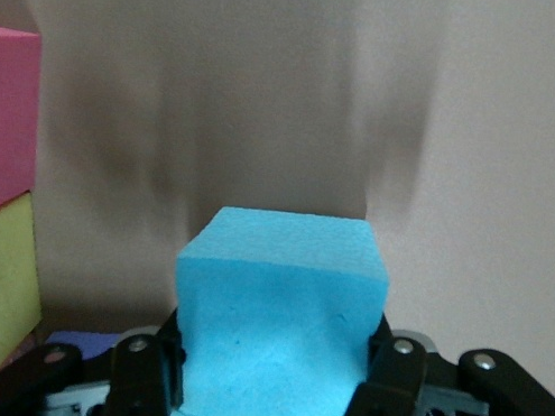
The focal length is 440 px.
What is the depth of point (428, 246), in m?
0.181
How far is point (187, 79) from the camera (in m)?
0.161
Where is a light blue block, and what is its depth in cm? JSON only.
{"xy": [283, 290], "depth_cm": 11.7}
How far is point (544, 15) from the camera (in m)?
0.158
